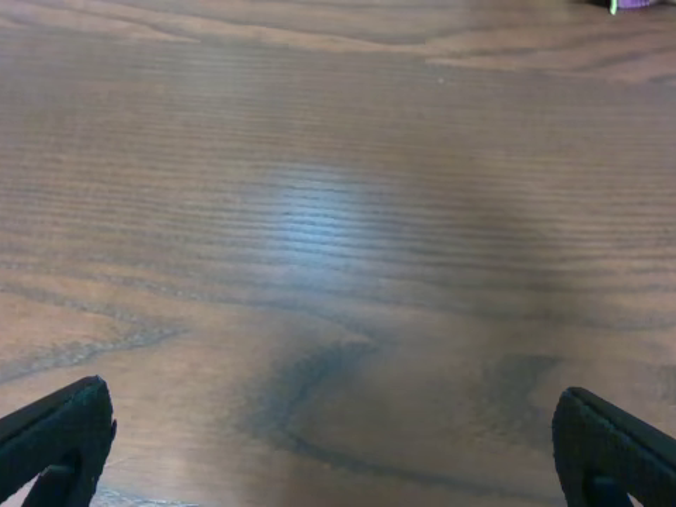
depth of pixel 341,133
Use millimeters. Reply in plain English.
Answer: Roughly 249 millimetres from the viewpoint.
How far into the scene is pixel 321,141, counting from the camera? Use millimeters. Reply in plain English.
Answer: Looks like 245 millimetres.
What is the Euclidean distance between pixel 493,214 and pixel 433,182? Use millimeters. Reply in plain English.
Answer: I'd say 34 millimetres.
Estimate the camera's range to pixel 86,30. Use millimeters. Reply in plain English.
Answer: Looks like 273 millimetres.
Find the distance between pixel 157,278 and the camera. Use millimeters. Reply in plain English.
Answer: That's 200 millimetres.
